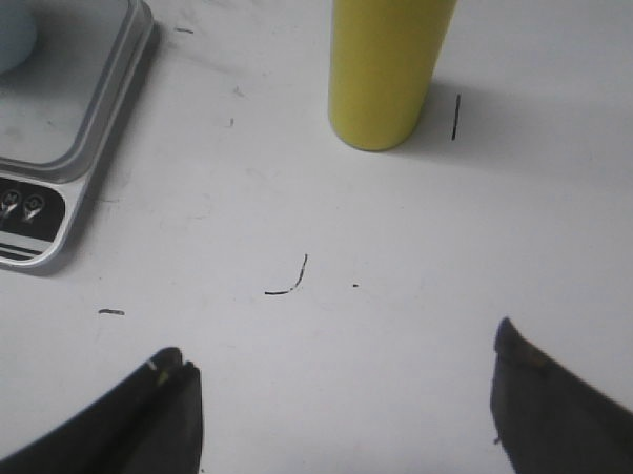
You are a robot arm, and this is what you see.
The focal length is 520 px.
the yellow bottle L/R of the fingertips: Right
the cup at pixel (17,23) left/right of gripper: Left
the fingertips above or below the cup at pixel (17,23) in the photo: Below
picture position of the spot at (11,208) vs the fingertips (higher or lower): Higher
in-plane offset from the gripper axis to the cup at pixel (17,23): Left by 0.188m and up by 0.082m
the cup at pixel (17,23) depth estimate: 0.302m
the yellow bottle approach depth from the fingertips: 0.175m
